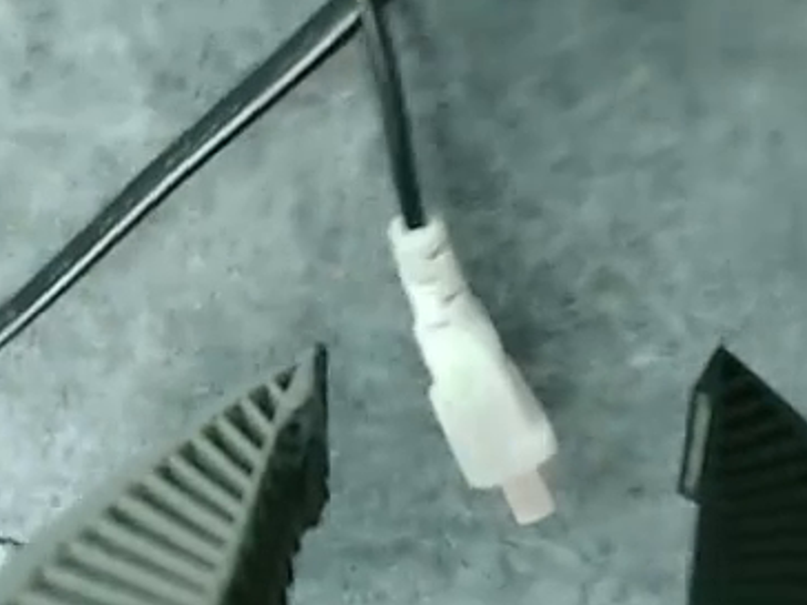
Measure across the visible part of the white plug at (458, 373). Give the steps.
Physical span ≈ 1.2 cm
Opposite edges: (429, 388), (505, 350)
Span in the image = √((505 − 429)² + (388 − 350)²) = 85 px
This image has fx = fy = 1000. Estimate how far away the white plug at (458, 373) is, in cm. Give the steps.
Distance from the camera = focal length × physical span ÷ span in the image = 1000 × 1.2 ÷ 85 = 14.1 cm
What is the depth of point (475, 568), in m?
0.18
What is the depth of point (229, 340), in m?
0.16
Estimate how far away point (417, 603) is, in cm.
19.1
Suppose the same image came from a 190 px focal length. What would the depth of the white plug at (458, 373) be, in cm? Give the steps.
Distance from the camera = focal length × physical span ÷ span in the image = 190 × 1.2 ÷ 85 = 2.7 cm
